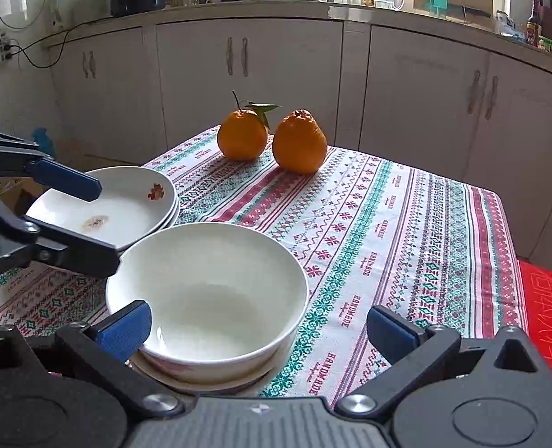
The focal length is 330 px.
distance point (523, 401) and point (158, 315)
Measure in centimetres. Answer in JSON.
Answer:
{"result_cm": 20.0}
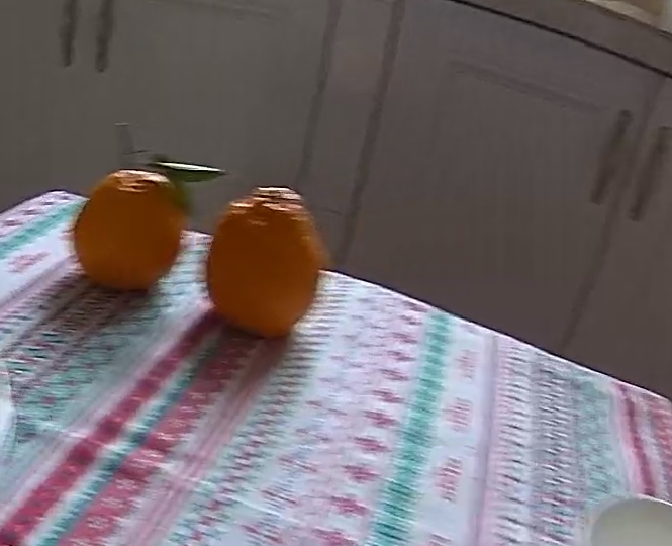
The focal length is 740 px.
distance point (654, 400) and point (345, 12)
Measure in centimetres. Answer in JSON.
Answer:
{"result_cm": 70.2}
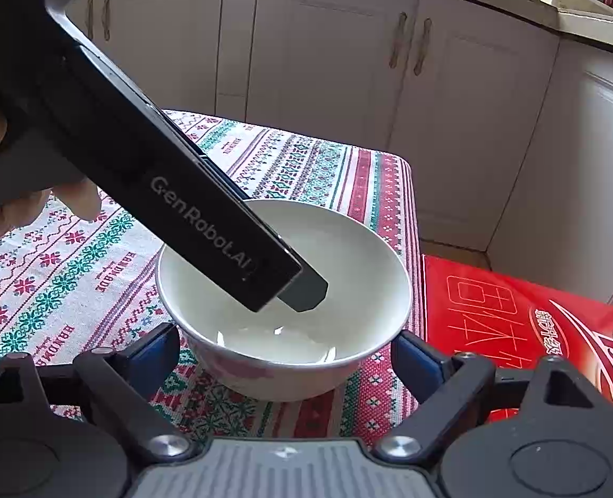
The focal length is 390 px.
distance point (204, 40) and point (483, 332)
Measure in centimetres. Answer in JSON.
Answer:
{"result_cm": 94.4}
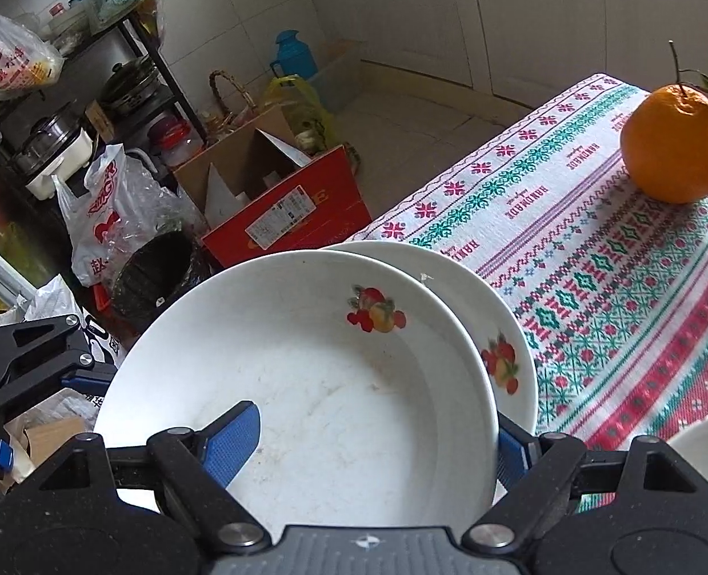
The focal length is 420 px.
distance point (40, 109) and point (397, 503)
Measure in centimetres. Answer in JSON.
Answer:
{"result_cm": 165.6}
